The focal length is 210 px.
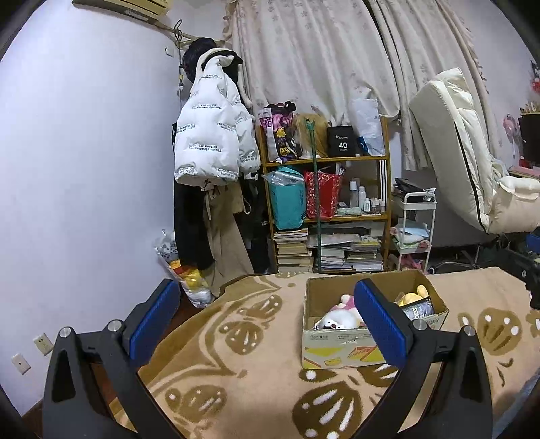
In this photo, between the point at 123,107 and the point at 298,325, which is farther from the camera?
the point at 123,107

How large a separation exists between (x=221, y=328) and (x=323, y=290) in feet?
0.80

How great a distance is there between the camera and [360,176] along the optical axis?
3.959 feet

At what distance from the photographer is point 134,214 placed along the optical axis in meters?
0.93

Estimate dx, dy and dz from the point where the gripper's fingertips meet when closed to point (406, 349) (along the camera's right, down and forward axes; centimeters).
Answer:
(5.1, 1.2, -7.9)

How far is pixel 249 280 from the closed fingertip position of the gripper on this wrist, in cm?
54.0

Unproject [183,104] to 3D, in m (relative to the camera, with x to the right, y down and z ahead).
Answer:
(-0.571, -0.798, 1.194)

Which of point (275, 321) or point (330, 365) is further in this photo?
point (275, 321)

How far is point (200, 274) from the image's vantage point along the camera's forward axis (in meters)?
1.08

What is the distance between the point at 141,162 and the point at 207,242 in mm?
581

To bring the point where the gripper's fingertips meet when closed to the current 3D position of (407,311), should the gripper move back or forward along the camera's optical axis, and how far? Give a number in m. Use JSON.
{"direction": "forward", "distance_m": 0.111}

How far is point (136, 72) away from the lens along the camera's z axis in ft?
2.63

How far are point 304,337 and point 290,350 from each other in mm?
116

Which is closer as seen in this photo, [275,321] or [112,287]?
[275,321]

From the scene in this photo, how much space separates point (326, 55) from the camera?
92.0cm

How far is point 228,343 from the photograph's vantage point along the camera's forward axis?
0.38 meters

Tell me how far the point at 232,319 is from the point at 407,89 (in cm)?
143.6

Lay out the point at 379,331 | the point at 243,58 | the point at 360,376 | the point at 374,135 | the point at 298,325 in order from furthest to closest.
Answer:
the point at 243,58 → the point at 374,135 → the point at 298,325 → the point at 360,376 → the point at 379,331

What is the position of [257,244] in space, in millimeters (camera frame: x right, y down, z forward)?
(-51, 142, 1242)

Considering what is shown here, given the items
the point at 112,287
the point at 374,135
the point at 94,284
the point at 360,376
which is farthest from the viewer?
the point at 374,135

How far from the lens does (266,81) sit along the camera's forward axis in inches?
43.93

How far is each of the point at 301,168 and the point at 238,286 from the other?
719mm

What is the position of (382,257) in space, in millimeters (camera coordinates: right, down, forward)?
(691, 217, 1084)

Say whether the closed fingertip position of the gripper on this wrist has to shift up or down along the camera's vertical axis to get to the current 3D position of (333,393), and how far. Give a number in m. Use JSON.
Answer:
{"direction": "down", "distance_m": 0.235}

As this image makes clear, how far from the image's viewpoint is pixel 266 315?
0.45 metres

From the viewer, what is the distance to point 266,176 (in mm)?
1035

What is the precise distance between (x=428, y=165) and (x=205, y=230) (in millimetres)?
1324
